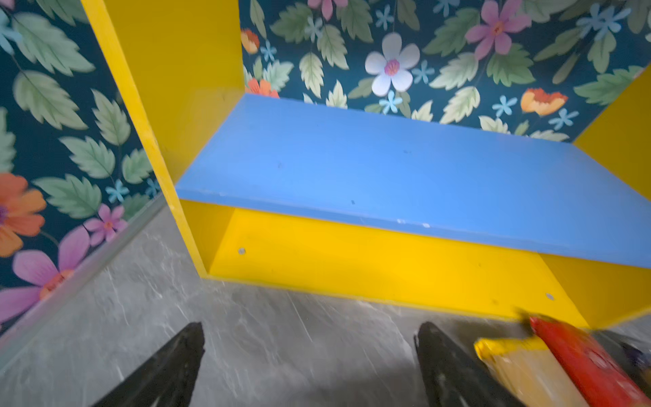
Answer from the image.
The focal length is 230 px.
For the fingers to line up with the red-ended pack @ (577,355), the hand should shift 28.7 cm to the right.
The red-ended pack @ (577,355) lies ahead of the gripper tips, along the gripper axis, by 8.6 cm.
In the eye-in-hand camera, the up/down gap between the gripper's aim and the red-ended pack @ (577,355) is 15.5 cm down.
